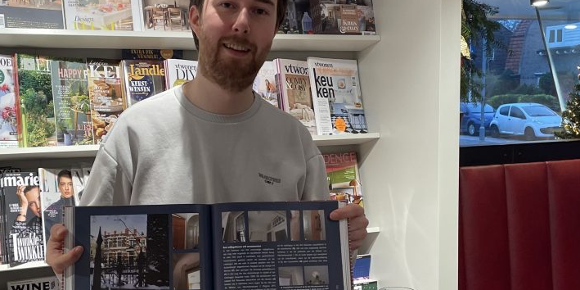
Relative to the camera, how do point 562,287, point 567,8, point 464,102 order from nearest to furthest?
1. point 562,287
2. point 464,102
3. point 567,8

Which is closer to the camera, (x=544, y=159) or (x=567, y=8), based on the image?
(x=544, y=159)

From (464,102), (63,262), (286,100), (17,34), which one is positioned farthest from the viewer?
(464,102)

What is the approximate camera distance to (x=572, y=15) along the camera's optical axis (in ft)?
24.1

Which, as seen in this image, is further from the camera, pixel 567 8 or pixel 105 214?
pixel 567 8

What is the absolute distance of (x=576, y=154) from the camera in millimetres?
3818

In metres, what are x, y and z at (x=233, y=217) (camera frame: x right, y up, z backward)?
(-0.10, -0.12, -1.10)

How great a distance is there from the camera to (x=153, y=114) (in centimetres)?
148

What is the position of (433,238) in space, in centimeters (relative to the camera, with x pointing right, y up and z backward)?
(57, -38, -265)

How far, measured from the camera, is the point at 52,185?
2396mm

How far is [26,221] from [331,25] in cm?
146

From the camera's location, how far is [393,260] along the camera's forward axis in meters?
2.90

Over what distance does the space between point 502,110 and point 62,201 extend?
17.2ft

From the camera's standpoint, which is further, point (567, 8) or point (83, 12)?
point (567, 8)

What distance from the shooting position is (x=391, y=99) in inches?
112

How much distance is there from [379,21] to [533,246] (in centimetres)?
154

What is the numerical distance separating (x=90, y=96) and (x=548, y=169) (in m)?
2.45

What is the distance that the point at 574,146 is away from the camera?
3.82 meters

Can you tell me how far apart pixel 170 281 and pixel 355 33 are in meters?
1.97

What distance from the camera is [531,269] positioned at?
3539mm

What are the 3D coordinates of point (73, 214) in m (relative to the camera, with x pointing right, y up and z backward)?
(-0.36, -0.12, -1.08)

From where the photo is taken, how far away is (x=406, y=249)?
2820 mm

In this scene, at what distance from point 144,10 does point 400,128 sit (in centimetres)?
116
